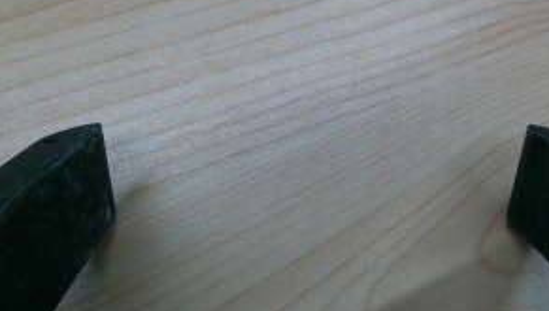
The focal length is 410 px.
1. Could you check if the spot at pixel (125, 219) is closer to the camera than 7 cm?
No.
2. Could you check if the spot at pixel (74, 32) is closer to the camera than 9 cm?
No.
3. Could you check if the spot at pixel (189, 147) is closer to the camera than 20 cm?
Yes.
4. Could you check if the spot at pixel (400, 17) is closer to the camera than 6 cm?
No.
